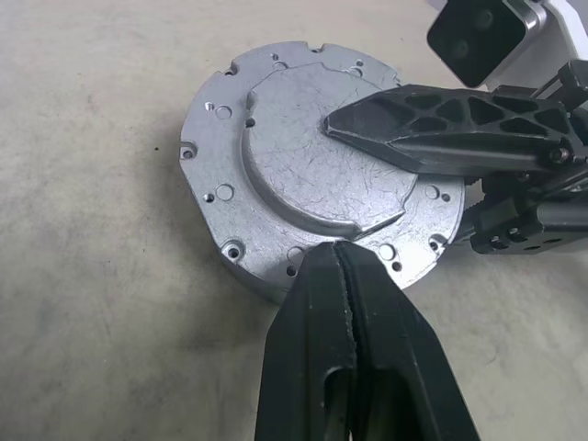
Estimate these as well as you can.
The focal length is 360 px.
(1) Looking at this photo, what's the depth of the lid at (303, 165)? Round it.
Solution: Close to 10 cm.
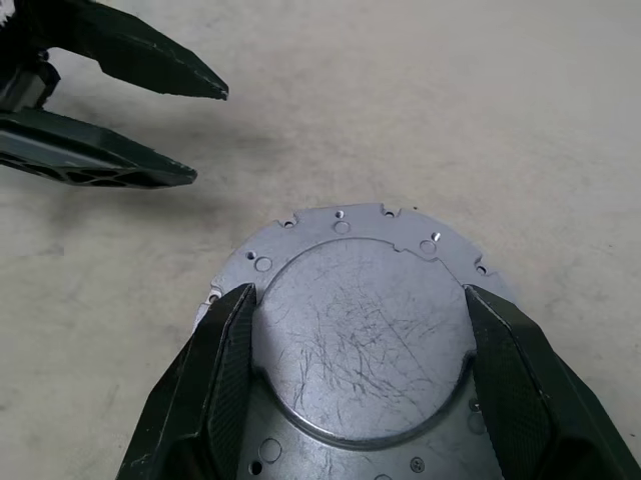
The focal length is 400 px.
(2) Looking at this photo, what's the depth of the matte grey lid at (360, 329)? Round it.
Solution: Close to 10 cm.
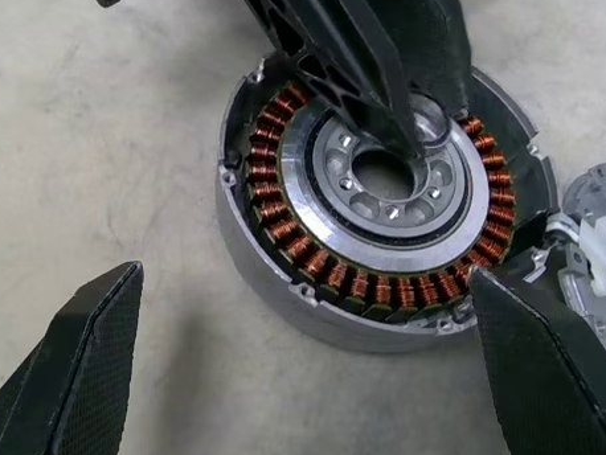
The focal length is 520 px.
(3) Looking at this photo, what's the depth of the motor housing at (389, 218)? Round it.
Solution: Close to 11 cm.
